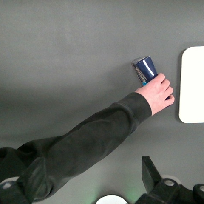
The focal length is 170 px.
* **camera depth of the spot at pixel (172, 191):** 0.094 m
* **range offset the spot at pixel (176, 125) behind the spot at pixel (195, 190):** 0.476 m
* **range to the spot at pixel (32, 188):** 0.123 m
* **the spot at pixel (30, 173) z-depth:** 0.122 m
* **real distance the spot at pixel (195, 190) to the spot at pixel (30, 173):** 0.111 m
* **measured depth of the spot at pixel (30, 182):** 0.120 m
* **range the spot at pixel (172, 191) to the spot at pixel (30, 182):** 0.097 m
